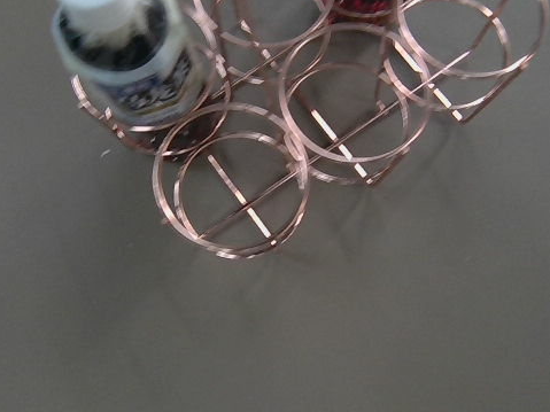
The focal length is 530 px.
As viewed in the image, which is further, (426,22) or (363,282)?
(426,22)

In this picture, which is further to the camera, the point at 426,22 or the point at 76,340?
the point at 426,22

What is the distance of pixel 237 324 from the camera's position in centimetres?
40.8

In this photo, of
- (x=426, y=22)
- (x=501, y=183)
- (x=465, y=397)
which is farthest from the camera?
(x=426, y=22)

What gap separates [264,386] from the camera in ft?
1.31

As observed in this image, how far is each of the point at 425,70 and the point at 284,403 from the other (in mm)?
287

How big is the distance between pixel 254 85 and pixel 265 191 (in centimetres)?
9.1

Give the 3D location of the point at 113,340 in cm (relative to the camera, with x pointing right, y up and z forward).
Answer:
(-12.4, -10.3, 40.8)

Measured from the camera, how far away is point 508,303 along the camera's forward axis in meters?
0.41

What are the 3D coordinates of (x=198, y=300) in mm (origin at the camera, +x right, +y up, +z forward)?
(-59, -72, 412)

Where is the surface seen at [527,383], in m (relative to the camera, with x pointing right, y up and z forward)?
(0.183, -0.129, 0.394)

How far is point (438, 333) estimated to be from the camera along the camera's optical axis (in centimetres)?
40.2

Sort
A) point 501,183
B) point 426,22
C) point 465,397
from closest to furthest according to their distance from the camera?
point 465,397
point 501,183
point 426,22

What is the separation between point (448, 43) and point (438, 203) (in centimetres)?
13.9

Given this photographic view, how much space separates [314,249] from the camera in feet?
1.37

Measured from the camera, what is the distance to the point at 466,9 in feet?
1.49

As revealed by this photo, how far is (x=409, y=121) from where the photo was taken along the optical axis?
0.43 metres

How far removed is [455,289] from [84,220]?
0.966 ft

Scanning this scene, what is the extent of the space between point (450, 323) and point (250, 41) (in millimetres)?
277

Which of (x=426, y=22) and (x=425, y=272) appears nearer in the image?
(x=425, y=272)

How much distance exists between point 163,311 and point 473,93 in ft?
1.00

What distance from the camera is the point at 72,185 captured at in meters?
0.43

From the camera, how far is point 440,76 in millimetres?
442
